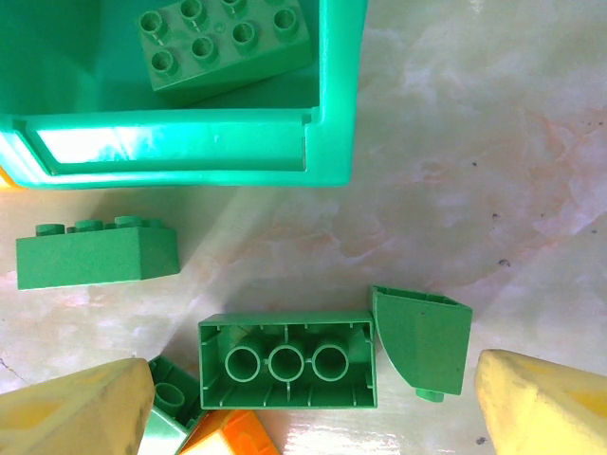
Q: A person stands opposite the camera, facing it. Is 'reach right from the upturned green brick at (287, 360)' the right advice for getting the small green brick at (175, 404)?
A: Yes.
Q: In a mirrored, selfie-style preview of this shot, which way from the small green brick at (175, 404) is the upturned green brick at (287, 360): left or right?
A: Left.
Q: If a banner gradually covered the image from the top down, which of the upturned green brick at (287, 360) or the orange brick at (233, 436) would be hidden first?
A: The upturned green brick.
